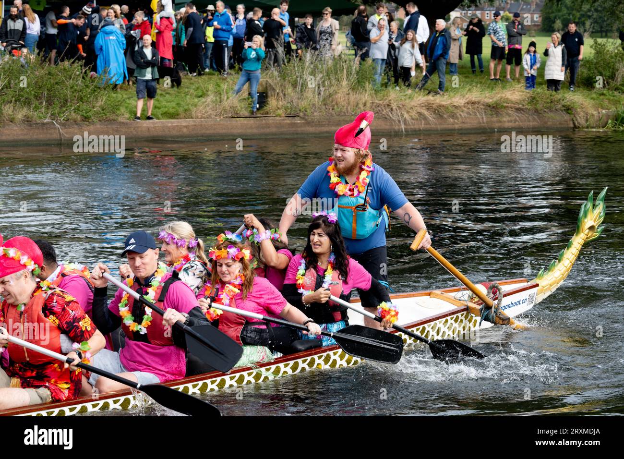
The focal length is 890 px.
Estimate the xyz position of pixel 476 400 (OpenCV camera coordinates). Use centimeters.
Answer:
(136, 141, 736)

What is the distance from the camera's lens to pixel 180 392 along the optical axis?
6.24 meters

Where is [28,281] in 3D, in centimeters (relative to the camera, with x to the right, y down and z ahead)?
(-187, 34, 586)

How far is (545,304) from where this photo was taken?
10.1 m

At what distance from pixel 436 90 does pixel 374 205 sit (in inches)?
652

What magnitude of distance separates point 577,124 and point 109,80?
11987 millimetres

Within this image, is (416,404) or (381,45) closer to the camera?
(416,404)

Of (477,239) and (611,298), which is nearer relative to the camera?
(611,298)

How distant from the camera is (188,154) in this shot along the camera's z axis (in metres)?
18.8

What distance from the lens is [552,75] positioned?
24.1 m

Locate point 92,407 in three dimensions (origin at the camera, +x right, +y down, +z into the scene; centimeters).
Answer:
(-154, 125, 624)

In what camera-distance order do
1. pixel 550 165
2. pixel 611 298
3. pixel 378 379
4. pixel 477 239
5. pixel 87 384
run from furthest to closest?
pixel 550 165, pixel 477 239, pixel 611 298, pixel 378 379, pixel 87 384

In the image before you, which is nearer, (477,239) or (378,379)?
(378,379)

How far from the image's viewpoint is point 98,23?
20.9 meters

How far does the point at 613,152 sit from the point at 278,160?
300 inches

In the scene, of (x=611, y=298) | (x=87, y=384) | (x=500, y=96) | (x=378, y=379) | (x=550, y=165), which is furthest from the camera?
(x=500, y=96)

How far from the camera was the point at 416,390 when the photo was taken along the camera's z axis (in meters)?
7.58

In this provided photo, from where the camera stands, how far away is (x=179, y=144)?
1978cm

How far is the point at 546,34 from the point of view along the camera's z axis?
76000 millimetres

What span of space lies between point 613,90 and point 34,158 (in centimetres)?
1603

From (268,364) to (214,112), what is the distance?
14069mm

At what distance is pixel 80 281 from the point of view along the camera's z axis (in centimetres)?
680

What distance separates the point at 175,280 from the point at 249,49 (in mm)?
13690
